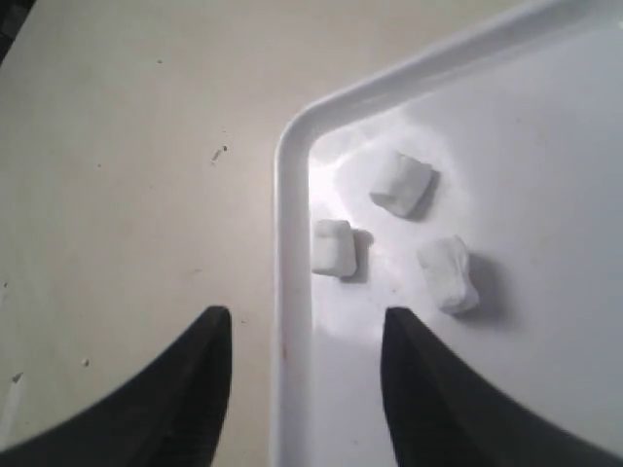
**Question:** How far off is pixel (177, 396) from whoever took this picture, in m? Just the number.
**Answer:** 0.077

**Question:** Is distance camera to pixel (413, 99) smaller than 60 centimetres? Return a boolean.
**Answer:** True

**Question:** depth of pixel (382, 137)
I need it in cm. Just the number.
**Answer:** 23.8

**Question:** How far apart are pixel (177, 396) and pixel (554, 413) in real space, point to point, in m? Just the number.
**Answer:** 0.140

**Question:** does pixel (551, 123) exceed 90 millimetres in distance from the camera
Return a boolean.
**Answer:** True

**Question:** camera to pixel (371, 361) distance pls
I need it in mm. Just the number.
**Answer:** 208

